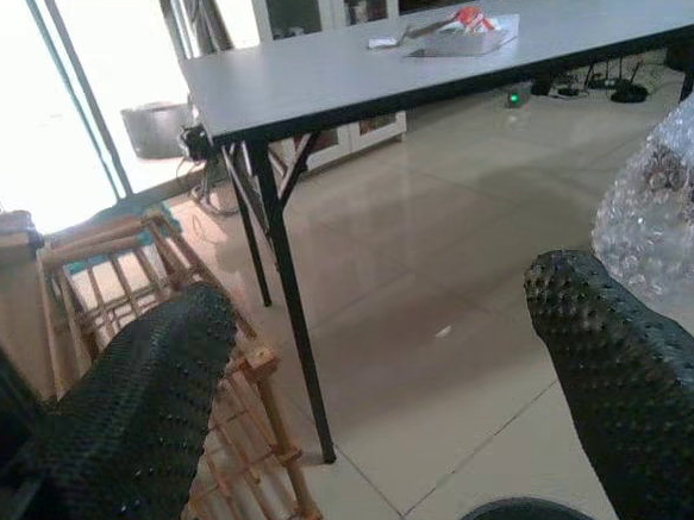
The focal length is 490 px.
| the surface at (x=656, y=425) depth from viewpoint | 6 centimetres |
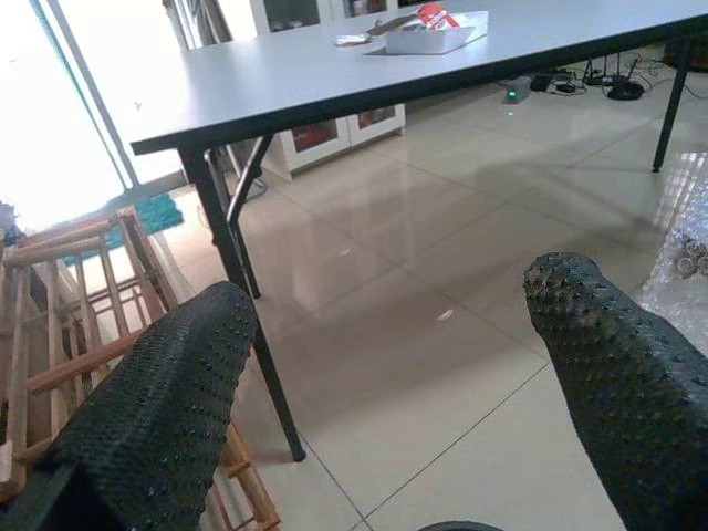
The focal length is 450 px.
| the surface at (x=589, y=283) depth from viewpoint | 8 centimetres |
